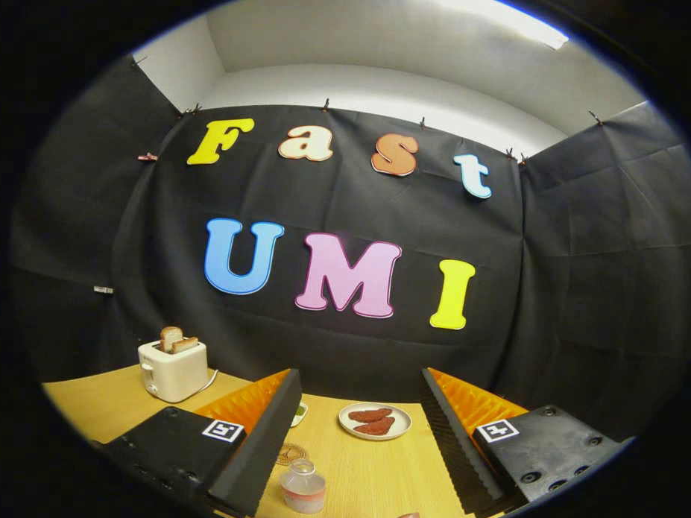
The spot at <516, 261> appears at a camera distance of 85.2 cm.
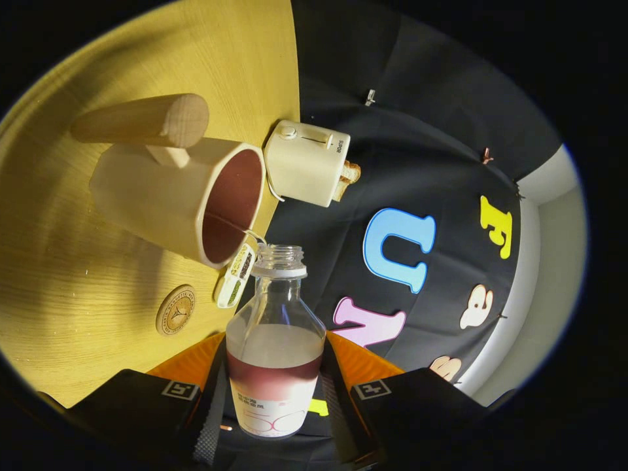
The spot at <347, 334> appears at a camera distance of 67.7 cm.
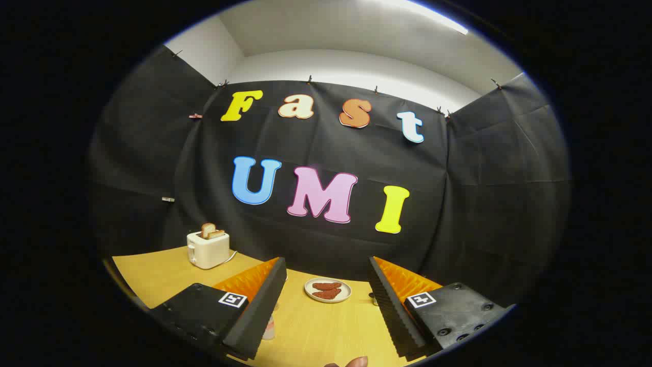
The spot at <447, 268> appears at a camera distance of 63.2 cm.
